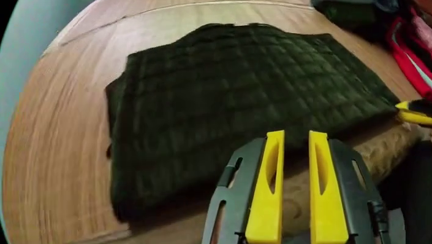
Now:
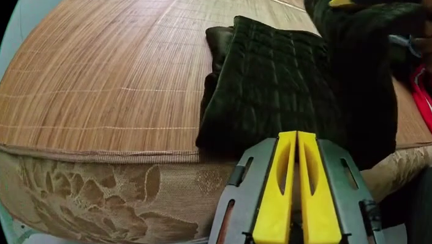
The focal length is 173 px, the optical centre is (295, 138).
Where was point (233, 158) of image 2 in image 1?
[151, 225]
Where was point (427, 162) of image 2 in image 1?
[417, 136]
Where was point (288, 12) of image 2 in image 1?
[223, 11]
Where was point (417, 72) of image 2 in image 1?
[393, 28]
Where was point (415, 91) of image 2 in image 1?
[394, 49]
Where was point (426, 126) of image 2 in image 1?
[411, 88]
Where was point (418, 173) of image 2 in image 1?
[410, 153]
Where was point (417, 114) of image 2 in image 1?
[399, 76]
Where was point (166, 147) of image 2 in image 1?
[107, 225]
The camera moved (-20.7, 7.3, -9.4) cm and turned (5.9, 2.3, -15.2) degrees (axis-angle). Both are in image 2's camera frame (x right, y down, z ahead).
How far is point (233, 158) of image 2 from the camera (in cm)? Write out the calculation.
Match in image 1: (151, 225)
Lens distortion: too large to triangulate
Depth by eye ~ 30.2 cm
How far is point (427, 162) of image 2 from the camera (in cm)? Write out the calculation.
Match in image 1: (417, 136)
Lens distortion: too large to triangulate
Depth by eye ~ 76.3 cm
